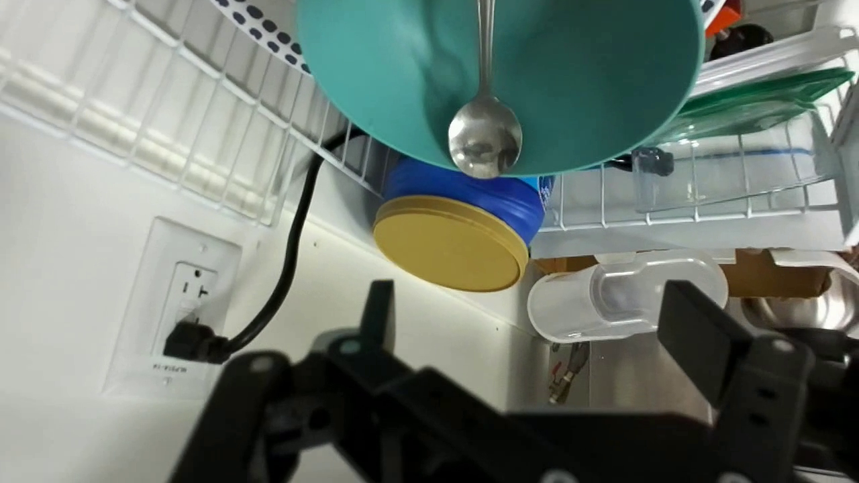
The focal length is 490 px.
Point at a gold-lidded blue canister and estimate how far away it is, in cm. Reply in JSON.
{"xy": [453, 239], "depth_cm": 44.6}
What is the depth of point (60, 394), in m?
0.29
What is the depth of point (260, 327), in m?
0.34
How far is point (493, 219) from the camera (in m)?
0.42
